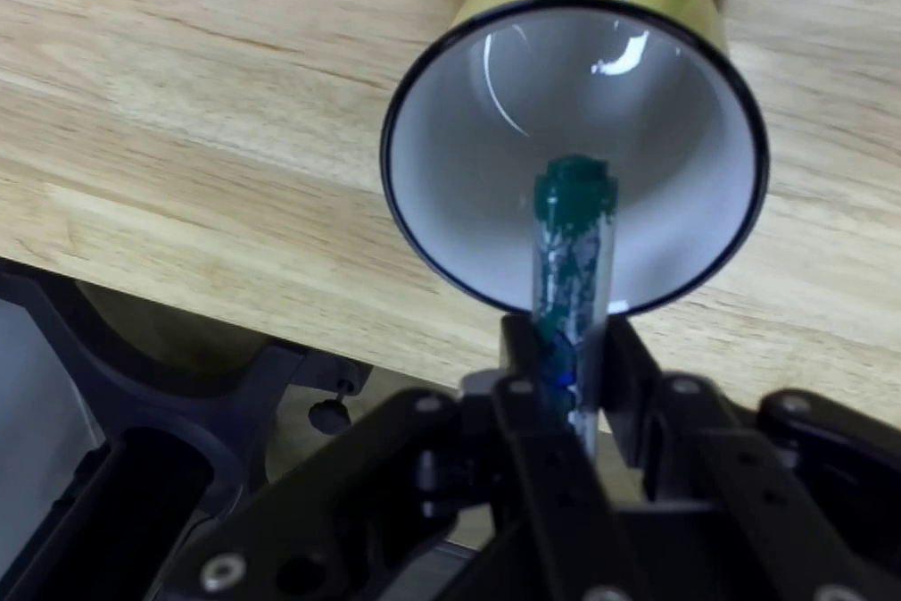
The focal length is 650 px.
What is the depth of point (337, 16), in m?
0.240
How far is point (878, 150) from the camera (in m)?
0.230
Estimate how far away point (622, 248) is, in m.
0.203
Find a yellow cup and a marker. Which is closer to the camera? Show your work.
Yellow cup: at (475, 162), depth ~ 21.5 cm
Marker: at (575, 254), depth ~ 15.3 cm
Comparison: 15.3 < 21.5
Closer: marker
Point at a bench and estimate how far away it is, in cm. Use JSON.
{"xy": [171, 129], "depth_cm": 29.2}
